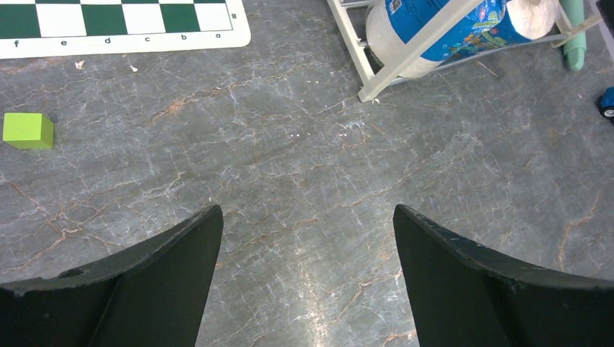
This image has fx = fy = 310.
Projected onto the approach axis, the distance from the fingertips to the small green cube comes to 5 inches.
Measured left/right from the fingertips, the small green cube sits 9 inches to the left.
